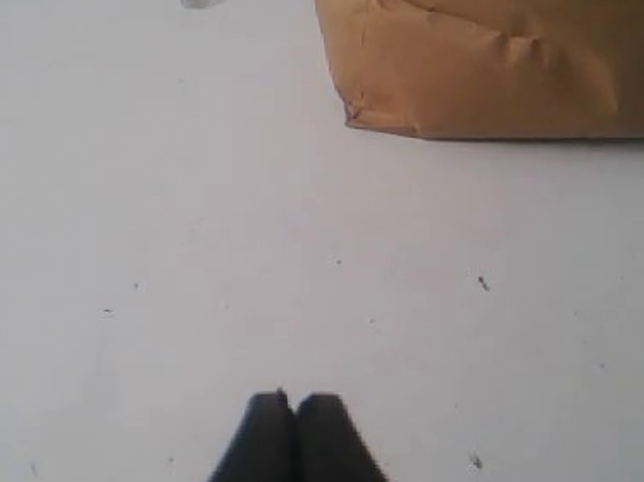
(1) Which is further into the scene, the surface at [422, 159] or the surface at [52, 360]?
Solution: the surface at [422, 159]
(2) Report the depth value at the surface at [520, 477]. In cm, please.
Solution: 23.0 centimetres
(3) The surface at [421, 436] — depth (cm)?
Solution: 24.2 centimetres
(4) In this image, is the surface at [188, 434] over 58 centimetres away from the camera? Yes or no?
Solution: no
(5) Distance of the surface at [37, 243] from the lens (cm)?
Solution: 31.8 centimetres
(6) Work out how far the surface at [19, 143] is from the camera's viewpoint. In cm, please.
Solution: 37.1 centimetres
